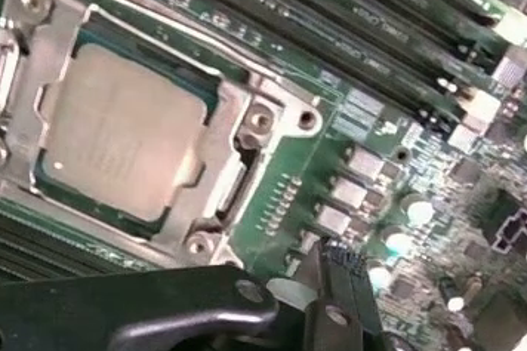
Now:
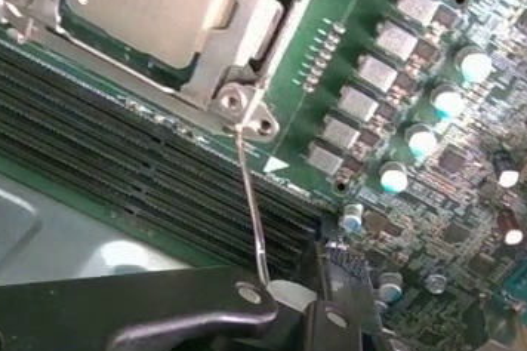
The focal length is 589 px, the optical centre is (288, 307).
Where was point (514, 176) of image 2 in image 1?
[460, 302]
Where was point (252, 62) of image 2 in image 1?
[218, 213]
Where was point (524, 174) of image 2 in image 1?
[467, 297]
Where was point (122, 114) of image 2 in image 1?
[91, 261]
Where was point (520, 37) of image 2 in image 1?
[454, 185]
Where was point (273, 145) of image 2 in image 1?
hidden
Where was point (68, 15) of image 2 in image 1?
[43, 177]
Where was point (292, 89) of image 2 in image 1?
[255, 234]
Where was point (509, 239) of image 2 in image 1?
out of view
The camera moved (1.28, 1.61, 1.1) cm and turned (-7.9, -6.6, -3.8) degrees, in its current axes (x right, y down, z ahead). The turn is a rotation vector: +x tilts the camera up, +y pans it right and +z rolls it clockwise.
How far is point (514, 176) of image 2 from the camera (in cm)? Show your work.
Same point in image 1: (460, 302)
Lens distortion: small
Without the rotation = (460, 302) rotated by (7.9, 6.6, 3.8) degrees = (541, 233)
Parallax in y = 233 - 176 = 57 px
Pixels from centre = 233 - 307 = -74 px
Depth = (focal length × move down - pixels from centre × move ahead) / parallax = (589 × 1.61 - (-74) × 1.1) / 57 = (948.29 - (-81.4)) / 57 = 1029.69 / 57 = 18.1 cm
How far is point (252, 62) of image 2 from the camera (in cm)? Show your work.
Same point in image 1: (218, 213)
Lens distortion: small
Without the rotation = (218, 213) rotated by (7.9, 6.6, 3.8) degrees = (294, 126)
Parallax in y = 126 - 62 = 64 px
Pixels from centre = 126 - 307 = -181 px
Depth = (focal length × move down - pixels from centre × move ahead) / parallax = (589 × 1.61 - (-181) × 1.1) / 64 = (948.29 - (-199.1)) / 64 = 1147.39 / 64 = 17.9 cm
